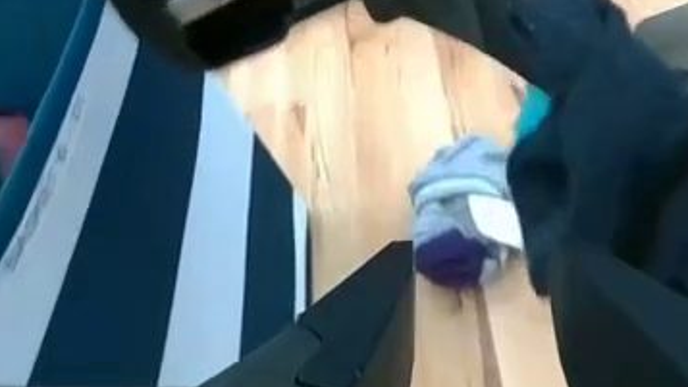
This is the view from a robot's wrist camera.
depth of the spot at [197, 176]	380 millimetres
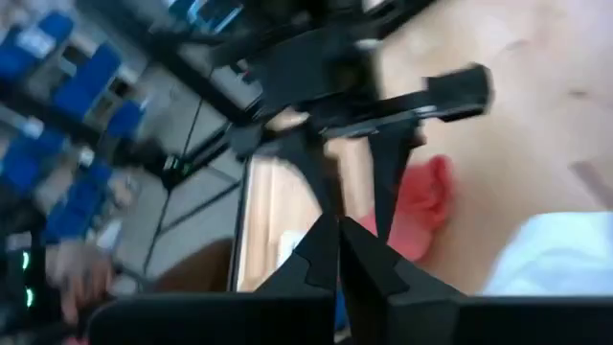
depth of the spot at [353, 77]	189 millimetres
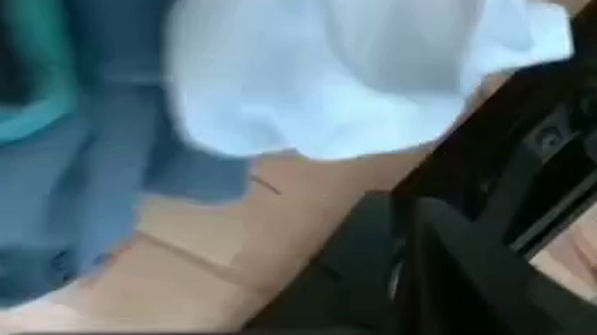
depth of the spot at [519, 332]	62 millimetres
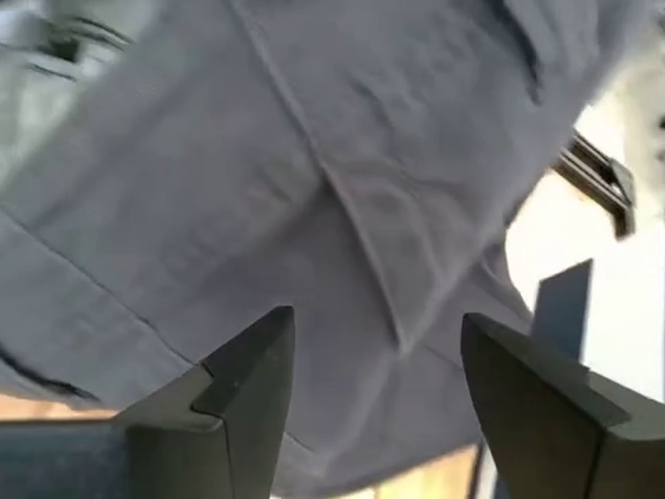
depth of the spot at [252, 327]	92 millimetres
